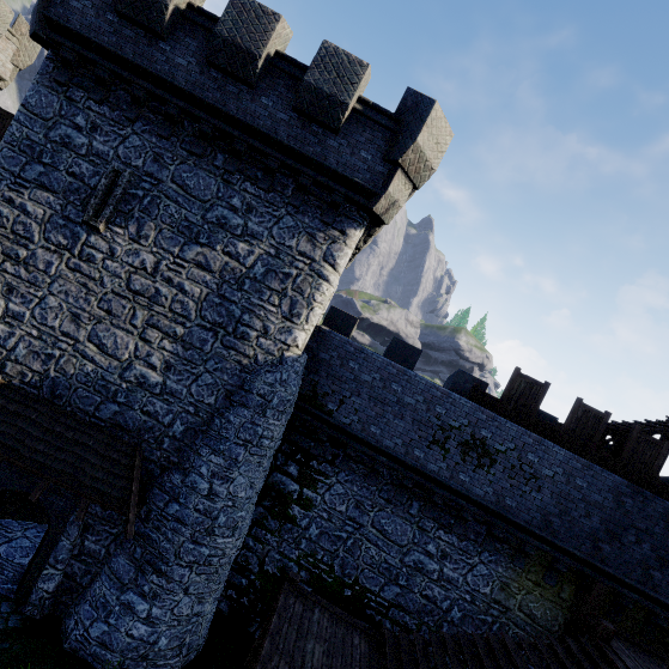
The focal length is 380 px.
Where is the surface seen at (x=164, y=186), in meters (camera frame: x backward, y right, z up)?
(-10.29, -4.69, 4.11)

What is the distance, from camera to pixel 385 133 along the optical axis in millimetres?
10241

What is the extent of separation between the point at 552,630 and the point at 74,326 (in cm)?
1656

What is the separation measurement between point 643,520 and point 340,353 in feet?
32.7

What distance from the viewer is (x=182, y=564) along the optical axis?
1000 centimetres

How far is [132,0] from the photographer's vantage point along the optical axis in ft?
30.1

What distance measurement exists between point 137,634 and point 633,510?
14.0m

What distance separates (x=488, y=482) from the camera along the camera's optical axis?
38.9ft

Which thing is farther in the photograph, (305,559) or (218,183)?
(305,559)

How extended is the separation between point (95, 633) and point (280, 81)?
15.0 m

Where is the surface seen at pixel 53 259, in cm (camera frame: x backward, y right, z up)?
(-1014, -766, 207)

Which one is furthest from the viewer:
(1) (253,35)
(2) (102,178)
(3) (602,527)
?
(3) (602,527)

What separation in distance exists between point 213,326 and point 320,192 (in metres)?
4.80

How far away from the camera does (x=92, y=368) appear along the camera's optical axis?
10.4 m

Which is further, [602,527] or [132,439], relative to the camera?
[602,527]

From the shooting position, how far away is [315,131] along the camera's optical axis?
1009cm

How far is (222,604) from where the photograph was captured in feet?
42.0

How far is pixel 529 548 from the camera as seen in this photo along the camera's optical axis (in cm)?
1185

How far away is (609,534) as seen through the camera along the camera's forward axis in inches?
455

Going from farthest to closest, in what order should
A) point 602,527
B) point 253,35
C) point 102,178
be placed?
point 602,527 > point 102,178 > point 253,35

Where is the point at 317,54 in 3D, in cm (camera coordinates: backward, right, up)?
(-949, -44, 712)

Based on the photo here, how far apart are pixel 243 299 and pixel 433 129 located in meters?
6.85
